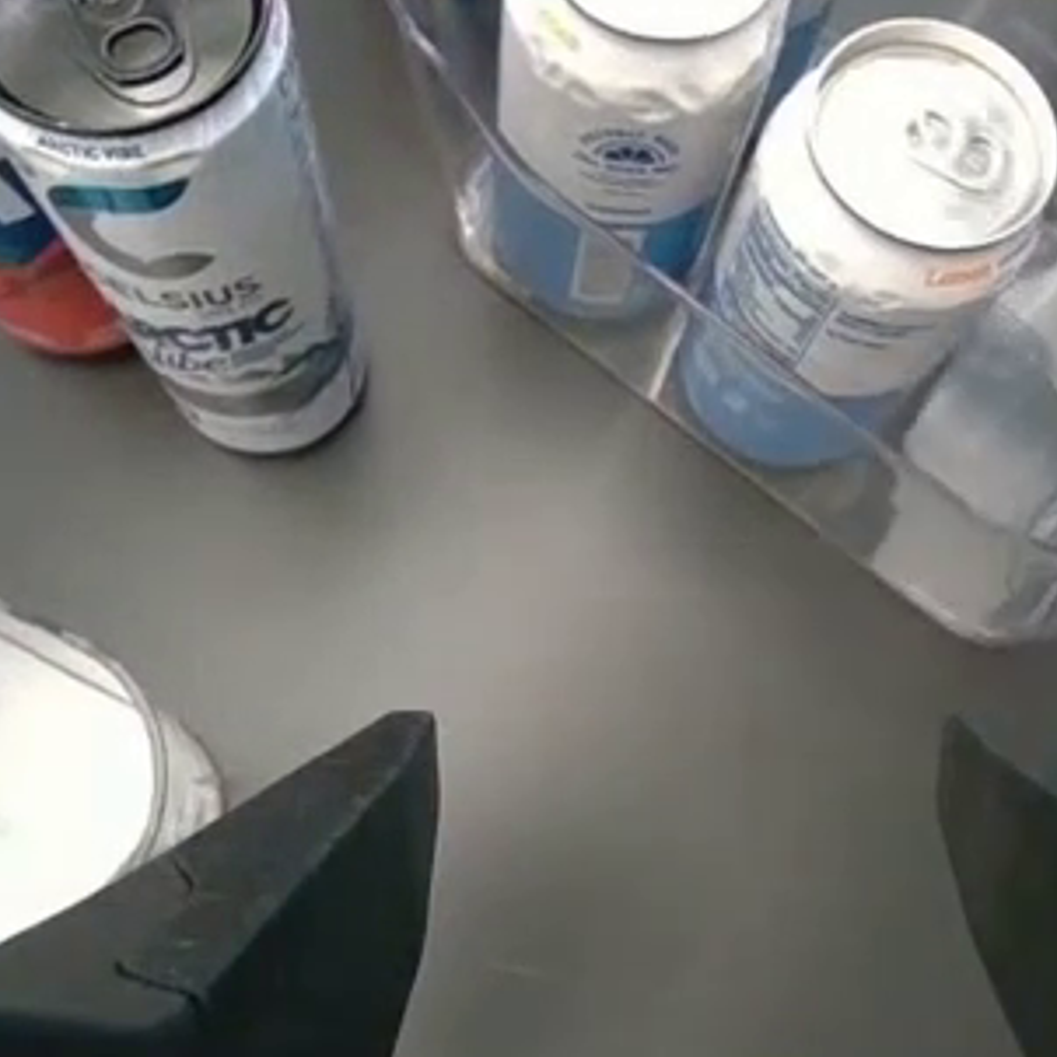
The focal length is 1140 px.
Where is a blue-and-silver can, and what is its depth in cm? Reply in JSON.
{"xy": [117, 19], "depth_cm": 19.3}
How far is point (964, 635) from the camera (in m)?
0.344
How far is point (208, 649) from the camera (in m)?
0.323
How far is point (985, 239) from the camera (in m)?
0.234
